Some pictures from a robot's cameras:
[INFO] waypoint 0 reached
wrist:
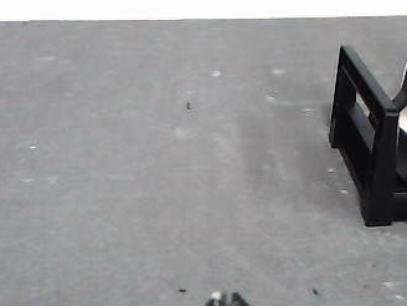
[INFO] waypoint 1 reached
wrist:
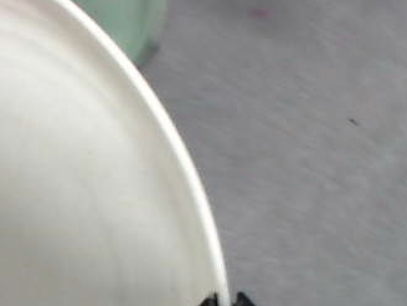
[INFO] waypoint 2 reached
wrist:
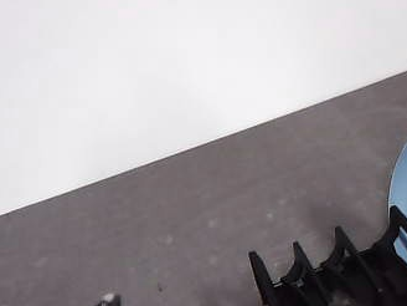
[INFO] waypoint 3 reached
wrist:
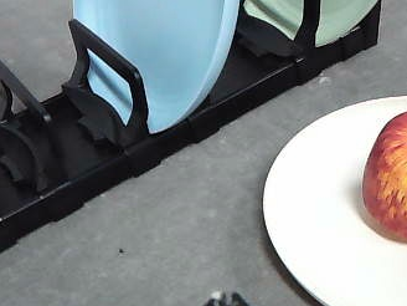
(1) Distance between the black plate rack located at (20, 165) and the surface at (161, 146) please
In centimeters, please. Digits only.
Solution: 10.6
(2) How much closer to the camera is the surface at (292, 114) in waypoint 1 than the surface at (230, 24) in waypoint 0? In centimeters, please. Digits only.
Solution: 28.3
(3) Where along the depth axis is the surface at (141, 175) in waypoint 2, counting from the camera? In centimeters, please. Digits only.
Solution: 92.4
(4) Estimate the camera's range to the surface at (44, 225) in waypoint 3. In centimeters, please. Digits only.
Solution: 40.2
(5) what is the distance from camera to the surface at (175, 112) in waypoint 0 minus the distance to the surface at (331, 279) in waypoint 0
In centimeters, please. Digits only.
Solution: 19.7
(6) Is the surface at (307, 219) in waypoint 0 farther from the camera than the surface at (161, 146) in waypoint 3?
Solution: no
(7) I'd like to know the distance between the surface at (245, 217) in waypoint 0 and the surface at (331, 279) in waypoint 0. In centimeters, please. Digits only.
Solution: 7.7
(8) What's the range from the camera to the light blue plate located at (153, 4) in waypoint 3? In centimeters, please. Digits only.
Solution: 44.1
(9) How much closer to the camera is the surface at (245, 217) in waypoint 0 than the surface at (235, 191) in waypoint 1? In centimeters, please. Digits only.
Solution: 6.5
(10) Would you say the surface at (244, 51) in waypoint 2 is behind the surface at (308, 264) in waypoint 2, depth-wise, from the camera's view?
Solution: yes
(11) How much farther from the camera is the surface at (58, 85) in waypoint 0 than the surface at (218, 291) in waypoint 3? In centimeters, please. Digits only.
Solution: 22.7
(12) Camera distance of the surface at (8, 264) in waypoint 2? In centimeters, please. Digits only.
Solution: 82.5
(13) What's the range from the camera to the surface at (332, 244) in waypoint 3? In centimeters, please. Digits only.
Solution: 34.4
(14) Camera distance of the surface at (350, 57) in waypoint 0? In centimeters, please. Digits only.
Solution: 40.7
